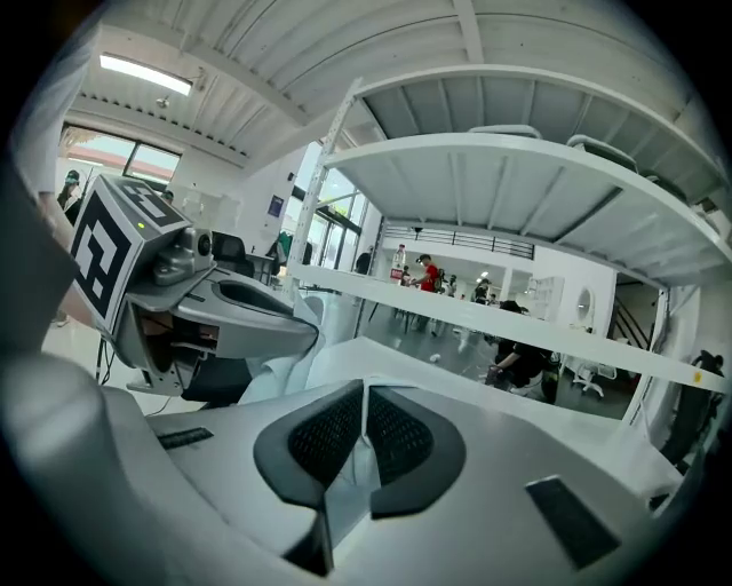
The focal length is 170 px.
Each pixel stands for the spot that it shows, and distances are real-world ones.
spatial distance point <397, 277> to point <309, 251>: 382.0 centimeters
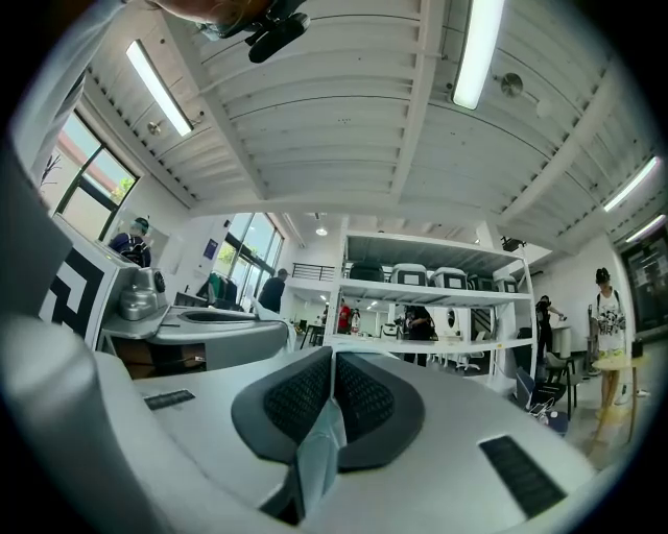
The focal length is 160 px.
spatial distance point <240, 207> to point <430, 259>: 282.8 centimeters
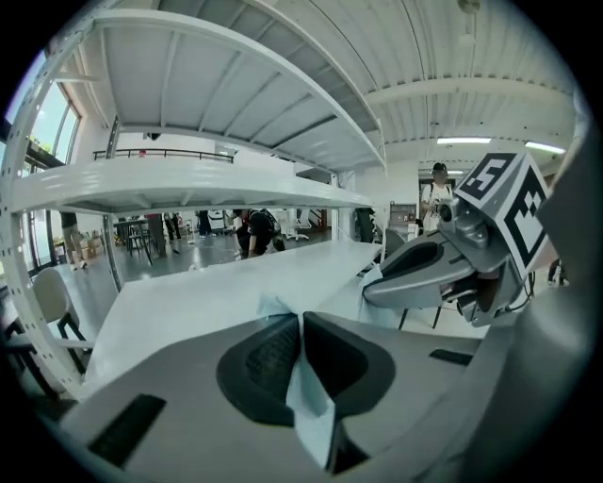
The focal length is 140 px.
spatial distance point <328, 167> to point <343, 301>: 134.3 centimeters
